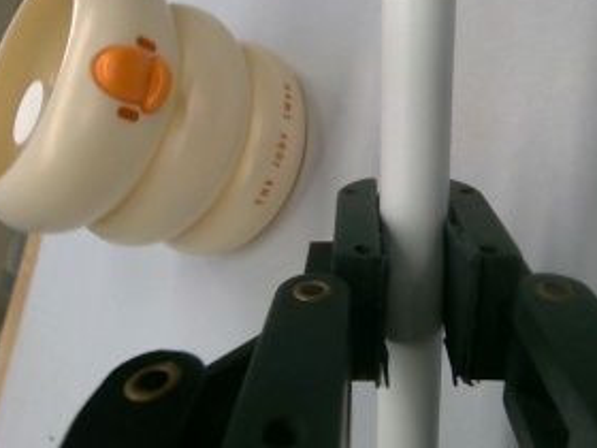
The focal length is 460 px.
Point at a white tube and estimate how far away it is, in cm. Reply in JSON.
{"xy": [416, 75], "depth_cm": 7.8}
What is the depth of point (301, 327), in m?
0.062
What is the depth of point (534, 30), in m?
0.158
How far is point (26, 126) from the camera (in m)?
0.169
